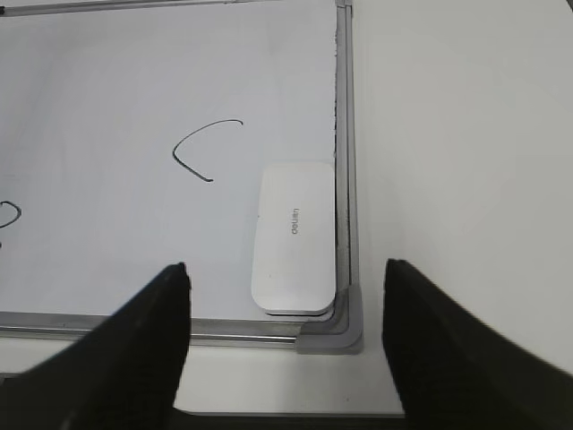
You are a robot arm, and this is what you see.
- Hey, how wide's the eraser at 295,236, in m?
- 0.065 m
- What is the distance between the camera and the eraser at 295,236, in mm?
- 358 mm
